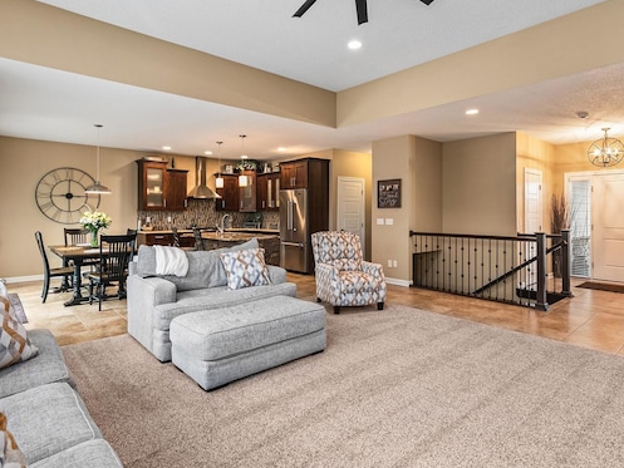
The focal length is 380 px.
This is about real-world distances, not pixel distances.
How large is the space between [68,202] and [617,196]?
1062cm

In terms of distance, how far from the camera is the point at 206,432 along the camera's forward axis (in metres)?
2.30

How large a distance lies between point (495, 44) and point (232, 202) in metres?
6.98

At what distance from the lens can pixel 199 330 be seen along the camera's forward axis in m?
2.84

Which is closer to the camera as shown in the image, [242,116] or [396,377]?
[396,377]

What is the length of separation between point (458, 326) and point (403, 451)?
2.50 meters

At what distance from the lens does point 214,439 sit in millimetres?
2220

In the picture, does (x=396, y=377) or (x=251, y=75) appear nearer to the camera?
(x=396, y=377)

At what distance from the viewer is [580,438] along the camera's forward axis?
7.35 ft

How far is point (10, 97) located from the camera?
443cm

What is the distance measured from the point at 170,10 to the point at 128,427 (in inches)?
138

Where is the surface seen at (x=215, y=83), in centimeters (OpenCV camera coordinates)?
(-118, -184, 456)

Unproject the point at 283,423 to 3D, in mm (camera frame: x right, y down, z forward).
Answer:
(-179, 1163, 2380)

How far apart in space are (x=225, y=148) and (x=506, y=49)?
558 centimetres

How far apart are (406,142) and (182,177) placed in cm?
511

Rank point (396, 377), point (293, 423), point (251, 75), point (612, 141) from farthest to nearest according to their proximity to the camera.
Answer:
1. point (612, 141)
2. point (251, 75)
3. point (396, 377)
4. point (293, 423)

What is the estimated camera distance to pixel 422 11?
11.6 feet

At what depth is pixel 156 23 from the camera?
3.75m

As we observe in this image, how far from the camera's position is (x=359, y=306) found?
5157 millimetres

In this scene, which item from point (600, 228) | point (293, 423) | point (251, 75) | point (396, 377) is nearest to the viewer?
point (293, 423)

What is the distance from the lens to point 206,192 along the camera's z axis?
302 inches

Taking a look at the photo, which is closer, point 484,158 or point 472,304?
point 472,304

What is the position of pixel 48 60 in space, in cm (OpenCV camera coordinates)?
(-249, -164, 350)
